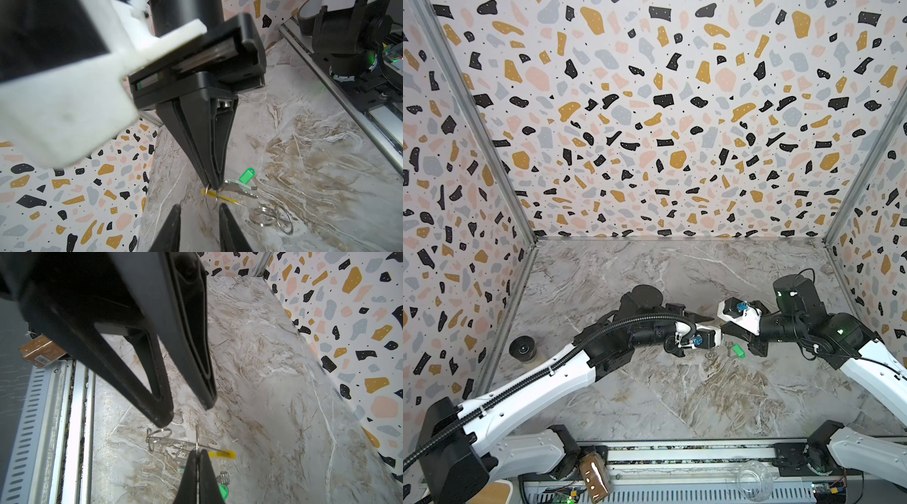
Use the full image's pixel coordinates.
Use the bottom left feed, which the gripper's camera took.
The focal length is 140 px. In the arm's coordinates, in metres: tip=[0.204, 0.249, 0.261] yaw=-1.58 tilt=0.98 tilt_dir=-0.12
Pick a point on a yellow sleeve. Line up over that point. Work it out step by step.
Yellow sleeve: pixel (222, 455)
Spot straight below the gripper: (177, 459)
Gap right in the picture: about 0.102 m
Gap up in the picture: about 0.008 m
Picture right, in the arm's axes = (cos(yaw), sin(yaw)) = (cos(-1.58), sin(-1.58)) = (-0.009, -1.000)
Picture up, in the arm's axes = (-sin(yaw), cos(yaw)) = (1.000, -0.009)
Move = gap right * picture right + gap up * picture up = 0.102 * (-0.009, -1.000) + 0.008 * (1.000, -0.009) = (0.007, -0.102) m
Target = tip + move = (0.204, 0.249) + (0.007, -0.102) = (0.211, 0.147) m
Distance to move = sqrt(0.007^2 + (-0.102)^2) = 0.102 m
Lined up before the move (within 0.02 m)? 0.102 >= 0.02, so no
